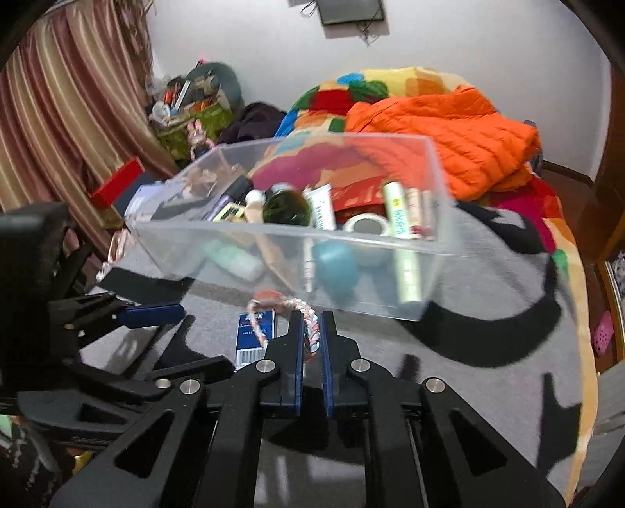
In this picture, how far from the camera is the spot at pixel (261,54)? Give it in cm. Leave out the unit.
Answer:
124.1
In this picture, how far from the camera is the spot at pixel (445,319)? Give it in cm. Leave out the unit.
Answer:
14.4
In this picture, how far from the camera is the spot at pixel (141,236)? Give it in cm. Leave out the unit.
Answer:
18.2
